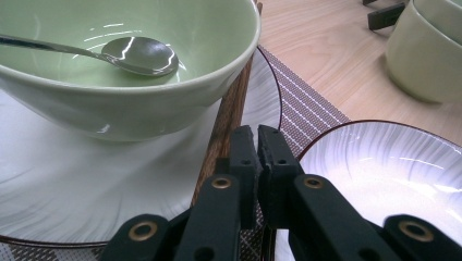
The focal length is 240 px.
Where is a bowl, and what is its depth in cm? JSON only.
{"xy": [422, 52], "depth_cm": 21.1}
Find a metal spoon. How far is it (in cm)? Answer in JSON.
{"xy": [138, 54], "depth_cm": 15.0}
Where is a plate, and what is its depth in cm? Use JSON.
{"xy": [81, 182], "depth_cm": 12.2}
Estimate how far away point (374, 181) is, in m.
0.15
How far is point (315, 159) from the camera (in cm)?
12.7
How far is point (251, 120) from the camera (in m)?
0.15
